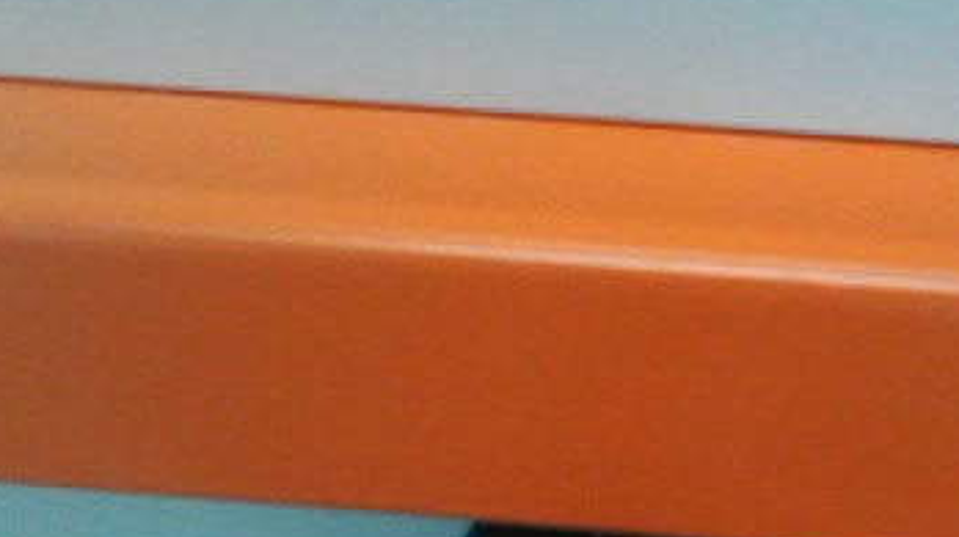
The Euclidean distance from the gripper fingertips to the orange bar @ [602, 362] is 35 mm.
